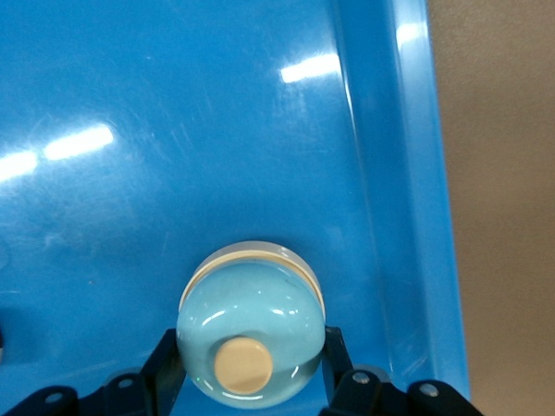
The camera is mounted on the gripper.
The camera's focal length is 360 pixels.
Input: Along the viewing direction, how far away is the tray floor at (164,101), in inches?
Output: The camera is 6.0 inches from the tray floor at (164,101).
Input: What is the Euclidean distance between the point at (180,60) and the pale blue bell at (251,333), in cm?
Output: My estimate is 11.2 centimeters.
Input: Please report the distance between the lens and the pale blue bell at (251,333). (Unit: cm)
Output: The depth is 12.3 centimeters.
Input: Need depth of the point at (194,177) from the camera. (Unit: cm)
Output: Approximately 15.8 centimeters.
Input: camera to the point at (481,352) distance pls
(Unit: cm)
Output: About 17.9 centimeters from the camera.
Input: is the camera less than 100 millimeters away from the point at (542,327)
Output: no
